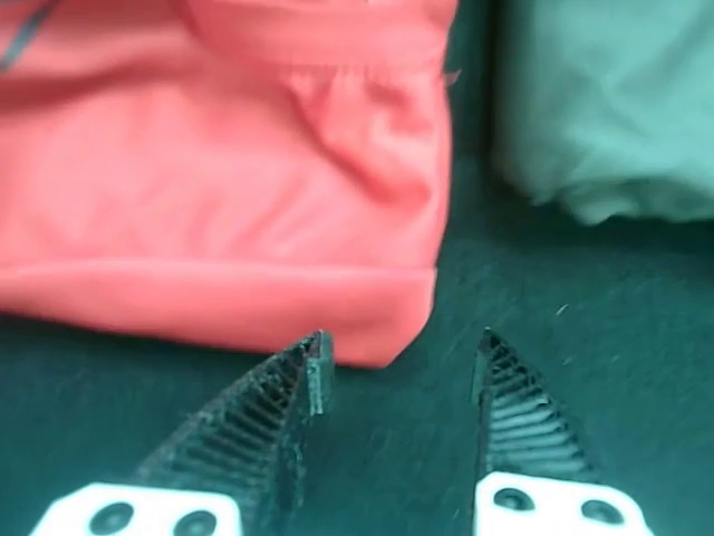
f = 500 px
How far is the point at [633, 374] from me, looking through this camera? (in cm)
16.3
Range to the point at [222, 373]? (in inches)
5.8
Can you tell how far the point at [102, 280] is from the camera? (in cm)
13.5
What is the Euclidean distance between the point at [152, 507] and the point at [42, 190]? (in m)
0.101
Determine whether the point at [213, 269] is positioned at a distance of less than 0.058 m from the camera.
no
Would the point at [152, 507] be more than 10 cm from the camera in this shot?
no
